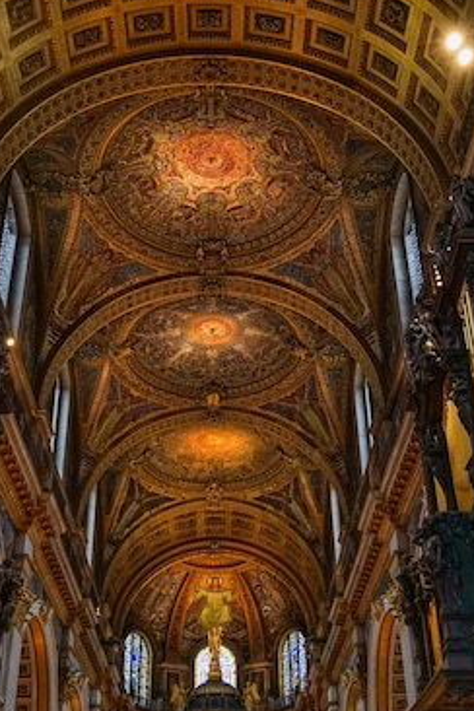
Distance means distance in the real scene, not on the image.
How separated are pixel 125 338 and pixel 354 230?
8.03 meters

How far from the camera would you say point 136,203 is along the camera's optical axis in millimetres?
22483

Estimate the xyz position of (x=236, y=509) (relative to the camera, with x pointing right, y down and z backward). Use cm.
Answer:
(-4, 597, -3650)

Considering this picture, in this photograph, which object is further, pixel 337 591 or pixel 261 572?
pixel 261 572

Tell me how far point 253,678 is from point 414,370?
30.5m

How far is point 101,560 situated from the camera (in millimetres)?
34088

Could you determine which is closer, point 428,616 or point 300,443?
point 428,616

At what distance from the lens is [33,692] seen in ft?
76.4

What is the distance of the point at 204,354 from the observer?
2857 centimetres

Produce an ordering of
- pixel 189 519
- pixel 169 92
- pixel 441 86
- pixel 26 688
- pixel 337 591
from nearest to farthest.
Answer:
pixel 441 86
pixel 169 92
pixel 26 688
pixel 337 591
pixel 189 519

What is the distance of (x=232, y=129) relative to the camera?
2099 centimetres

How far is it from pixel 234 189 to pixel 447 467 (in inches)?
443

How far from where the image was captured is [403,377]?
2027 centimetres

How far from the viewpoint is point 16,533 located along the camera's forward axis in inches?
811

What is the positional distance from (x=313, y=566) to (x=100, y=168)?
1955 centimetres

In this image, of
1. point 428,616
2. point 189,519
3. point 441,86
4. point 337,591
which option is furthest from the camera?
point 189,519

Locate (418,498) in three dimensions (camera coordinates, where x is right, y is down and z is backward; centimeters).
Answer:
(359, 283, -1876)

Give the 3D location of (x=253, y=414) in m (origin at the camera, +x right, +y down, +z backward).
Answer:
(0.53, 1.92, -30.57)

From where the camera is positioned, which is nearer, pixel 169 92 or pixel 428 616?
pixel 428 616

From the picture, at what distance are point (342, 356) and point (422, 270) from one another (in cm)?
995

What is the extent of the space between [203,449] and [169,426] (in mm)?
2968

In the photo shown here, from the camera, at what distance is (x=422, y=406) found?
14112mm

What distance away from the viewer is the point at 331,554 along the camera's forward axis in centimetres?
3334
